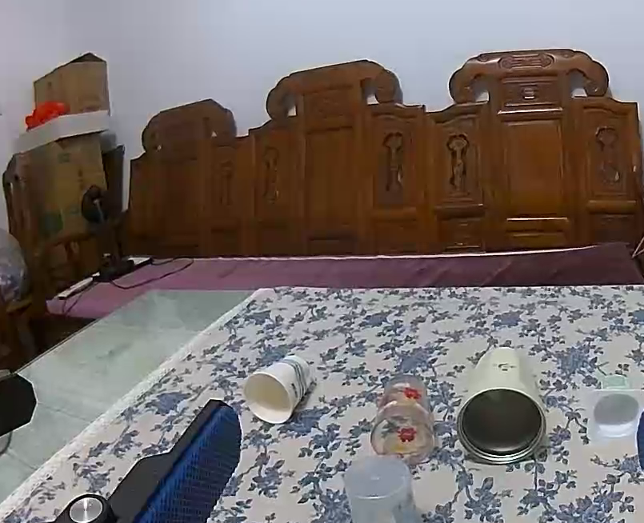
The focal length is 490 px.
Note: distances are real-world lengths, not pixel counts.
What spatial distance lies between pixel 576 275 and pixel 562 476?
92.1 centimetres

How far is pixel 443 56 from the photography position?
1.548 metres

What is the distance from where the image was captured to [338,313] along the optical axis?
36.49 inches

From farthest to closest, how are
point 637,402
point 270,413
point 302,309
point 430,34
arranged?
1. point 430,34
2. point 302,309
3. point 270,413
4. point 637,402

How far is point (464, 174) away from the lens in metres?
1.552

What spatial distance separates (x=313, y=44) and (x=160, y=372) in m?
1.385

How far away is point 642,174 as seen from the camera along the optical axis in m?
1.280

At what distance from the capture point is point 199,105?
200.7 cm

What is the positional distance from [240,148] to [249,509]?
1.648m

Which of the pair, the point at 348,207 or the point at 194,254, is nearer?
the point at 348,207

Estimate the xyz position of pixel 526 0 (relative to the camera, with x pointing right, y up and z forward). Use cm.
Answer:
(63.0, 88.2, 137.2)

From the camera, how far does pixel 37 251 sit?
1.828 m

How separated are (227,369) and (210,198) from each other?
1.352 metres

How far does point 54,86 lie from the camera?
2117 millimetres

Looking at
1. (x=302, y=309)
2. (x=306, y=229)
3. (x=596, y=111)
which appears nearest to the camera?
(x=302, y=309)

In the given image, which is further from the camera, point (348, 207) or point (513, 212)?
point (348, 207)

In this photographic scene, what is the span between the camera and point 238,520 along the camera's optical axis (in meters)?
0.449

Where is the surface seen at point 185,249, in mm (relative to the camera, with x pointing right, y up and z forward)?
(-601, 54, 2096)

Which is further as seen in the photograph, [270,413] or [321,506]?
[270,413]

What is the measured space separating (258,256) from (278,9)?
3.188 ft

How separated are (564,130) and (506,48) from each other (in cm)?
34.4

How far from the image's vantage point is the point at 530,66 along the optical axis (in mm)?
1408

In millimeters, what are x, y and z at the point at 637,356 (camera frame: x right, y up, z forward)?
(433, -135, 577)
